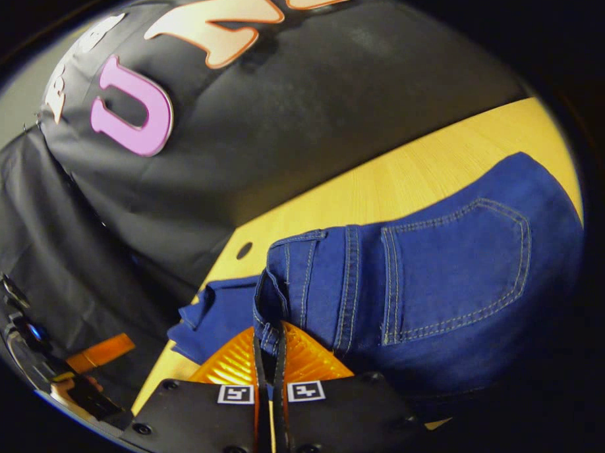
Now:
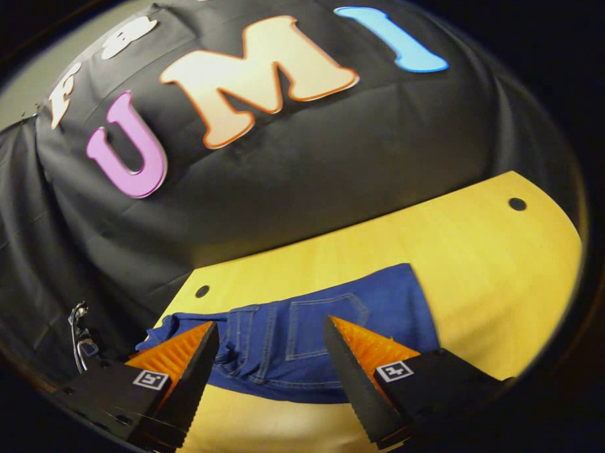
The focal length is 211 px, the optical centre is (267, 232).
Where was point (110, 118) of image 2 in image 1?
[103, 84]
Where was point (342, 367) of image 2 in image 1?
on the gripper
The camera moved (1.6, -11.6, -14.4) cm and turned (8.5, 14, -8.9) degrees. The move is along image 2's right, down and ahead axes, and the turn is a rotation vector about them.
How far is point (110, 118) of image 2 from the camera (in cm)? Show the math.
In image 1: (103, 84)
Lens distortion: too large to triangulate
Estimated depth ≈ 42.4 cm
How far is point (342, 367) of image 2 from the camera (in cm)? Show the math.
In image 1: it moves with the camera, so can't triangulate
Estimated depth ≈ 9.3 cm
